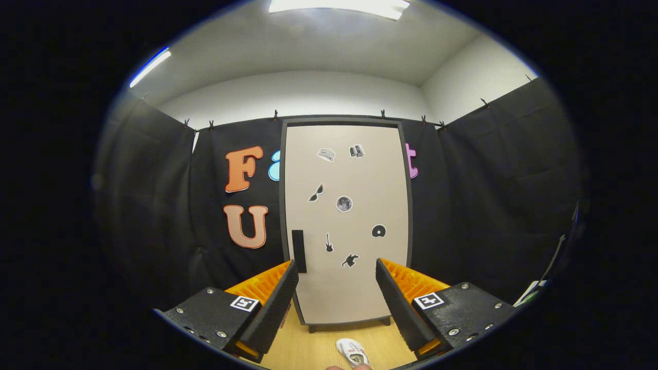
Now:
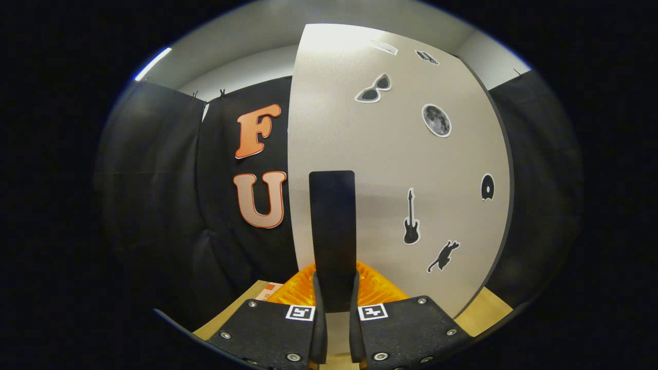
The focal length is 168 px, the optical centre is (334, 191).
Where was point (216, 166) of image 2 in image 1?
[206, 193]
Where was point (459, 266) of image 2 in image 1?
[369, 270]
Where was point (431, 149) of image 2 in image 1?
[345, 215]
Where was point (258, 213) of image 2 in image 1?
[245, 236]
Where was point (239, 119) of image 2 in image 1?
[227, 156]
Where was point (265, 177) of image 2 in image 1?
[251, 209]
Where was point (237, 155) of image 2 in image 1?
[227, 189]
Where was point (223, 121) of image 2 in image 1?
[213, 153]
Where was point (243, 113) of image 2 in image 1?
[231, 151]
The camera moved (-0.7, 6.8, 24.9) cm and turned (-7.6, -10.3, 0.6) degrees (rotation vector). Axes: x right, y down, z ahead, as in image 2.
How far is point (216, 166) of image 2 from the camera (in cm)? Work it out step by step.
Same point in image 1: (206, 193)
Lens distortion: too large to triangulate
Depth by eye ≈ 75.8 cm
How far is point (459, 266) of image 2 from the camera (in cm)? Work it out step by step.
Same point in image 1: (369, 270)
Lens distortion: too large to triangulate
Depth by eye ≈ 16.9 cm
